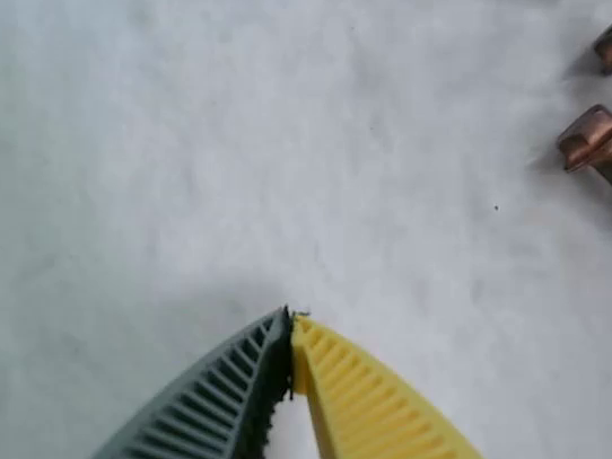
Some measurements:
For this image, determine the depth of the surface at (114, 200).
Maybe 5.3 inches.
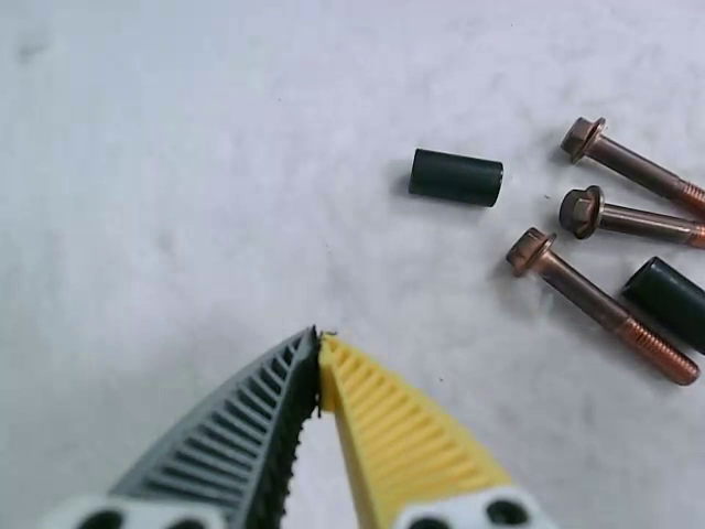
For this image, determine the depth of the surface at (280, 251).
Maybe 6.8 inches.
